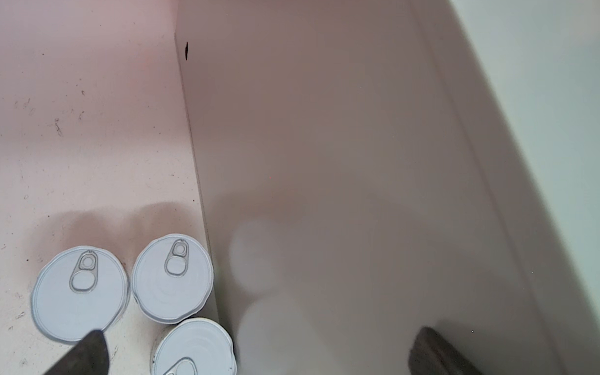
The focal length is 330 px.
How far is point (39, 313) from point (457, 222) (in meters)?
0.310

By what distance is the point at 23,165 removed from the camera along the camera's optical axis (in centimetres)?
31.8

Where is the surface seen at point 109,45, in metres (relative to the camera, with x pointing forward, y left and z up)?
(0.397, 0.254, 0.177)

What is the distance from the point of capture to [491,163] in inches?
3.19

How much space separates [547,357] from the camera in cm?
7.7

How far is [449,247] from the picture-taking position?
9.3 centimetres

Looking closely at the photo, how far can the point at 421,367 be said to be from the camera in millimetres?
98

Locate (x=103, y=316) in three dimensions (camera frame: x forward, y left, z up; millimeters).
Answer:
(268, 169, -103)

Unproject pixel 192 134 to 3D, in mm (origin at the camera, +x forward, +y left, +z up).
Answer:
(393, 136, 63)

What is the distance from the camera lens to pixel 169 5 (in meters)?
0.454

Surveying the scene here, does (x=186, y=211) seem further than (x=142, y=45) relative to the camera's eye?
No

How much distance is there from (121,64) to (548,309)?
464 millimetres

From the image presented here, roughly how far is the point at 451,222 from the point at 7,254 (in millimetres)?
388

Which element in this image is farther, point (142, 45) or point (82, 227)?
point (142, 45)

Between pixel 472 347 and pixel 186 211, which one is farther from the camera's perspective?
pixel 186 211

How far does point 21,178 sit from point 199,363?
25.8 cm

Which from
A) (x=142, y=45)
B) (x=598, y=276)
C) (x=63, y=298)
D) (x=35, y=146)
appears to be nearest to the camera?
(x=598, y=276)

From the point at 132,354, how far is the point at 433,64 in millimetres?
359

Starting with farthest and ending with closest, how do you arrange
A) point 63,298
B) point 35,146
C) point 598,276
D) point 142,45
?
point 142,45, point 35,146, point 63,298, point 598,276

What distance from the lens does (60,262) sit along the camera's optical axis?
0.864ft

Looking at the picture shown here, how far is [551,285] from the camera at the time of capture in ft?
0.246

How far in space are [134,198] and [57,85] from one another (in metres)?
0.162

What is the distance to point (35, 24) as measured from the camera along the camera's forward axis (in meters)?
0.363
